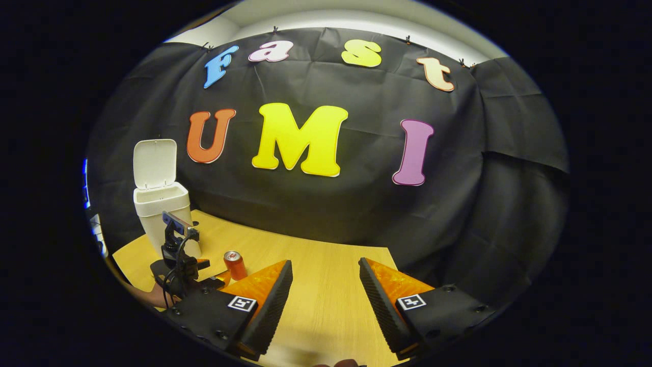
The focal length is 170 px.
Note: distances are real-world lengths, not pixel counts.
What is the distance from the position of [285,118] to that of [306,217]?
47.4 centimetres

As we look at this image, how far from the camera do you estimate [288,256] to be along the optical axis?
0.59 meters

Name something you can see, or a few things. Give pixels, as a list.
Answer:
- bin [162,204]

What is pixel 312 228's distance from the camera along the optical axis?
0.70 m

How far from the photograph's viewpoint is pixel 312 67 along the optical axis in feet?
1.73

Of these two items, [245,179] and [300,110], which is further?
[245,179]

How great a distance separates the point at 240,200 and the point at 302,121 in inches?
18.64

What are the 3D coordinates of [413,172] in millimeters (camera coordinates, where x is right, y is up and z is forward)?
(341, 76, 578)

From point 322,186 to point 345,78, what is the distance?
1.745ft

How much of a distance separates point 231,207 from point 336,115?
668 millimetres

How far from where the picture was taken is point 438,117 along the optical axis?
1.724 ft

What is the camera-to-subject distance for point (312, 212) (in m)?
0.67

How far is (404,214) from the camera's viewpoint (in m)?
0.64

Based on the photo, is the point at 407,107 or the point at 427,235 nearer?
the point at 407,107

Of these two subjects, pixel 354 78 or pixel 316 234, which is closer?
pixel 354 78

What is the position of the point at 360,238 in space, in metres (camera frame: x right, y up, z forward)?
(0.155, -0.257, 0.706)

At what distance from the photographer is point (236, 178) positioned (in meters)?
0.64

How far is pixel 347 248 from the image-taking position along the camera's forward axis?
696 mm
